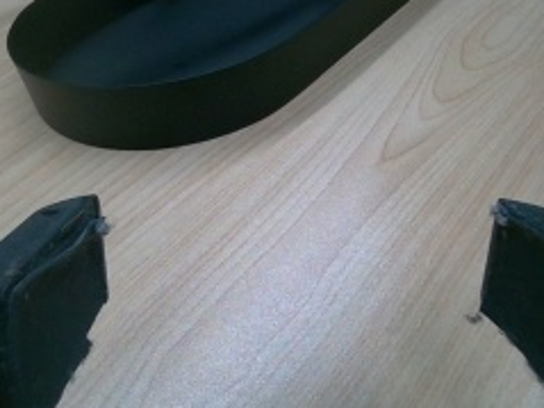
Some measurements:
please estimate depth for the spot at column 424, row 74

23.2 cm.

Check which of the spot at column 208, row 39 and the tray seen at column 139, row 112 is farther from the camera.

The spot at column 208, row 39.

Say which is more distant from the camera: the spot at column 169, row 400 or the spot at column 267, row 279.

The spot at column 267, row 279.

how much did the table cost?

i can't tell the table's price from a photo.

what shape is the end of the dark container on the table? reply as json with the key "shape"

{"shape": "rounded"}

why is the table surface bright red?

it's not red, it's light wood

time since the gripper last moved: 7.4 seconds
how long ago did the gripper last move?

the gripper last moved 7.4 seconds ago.

